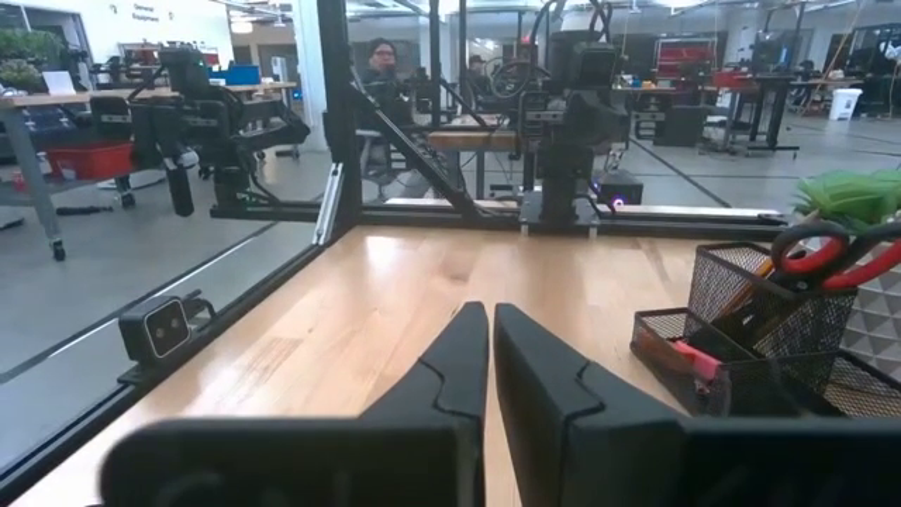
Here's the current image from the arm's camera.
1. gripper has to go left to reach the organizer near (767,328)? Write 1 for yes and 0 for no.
0
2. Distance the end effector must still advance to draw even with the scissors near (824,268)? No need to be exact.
7 in
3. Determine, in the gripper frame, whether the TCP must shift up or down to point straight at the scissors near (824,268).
down
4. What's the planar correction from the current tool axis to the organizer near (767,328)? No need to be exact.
right by 9 in, then down by 5 in
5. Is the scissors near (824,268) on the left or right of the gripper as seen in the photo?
right
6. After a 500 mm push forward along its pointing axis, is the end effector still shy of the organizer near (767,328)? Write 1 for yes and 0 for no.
0
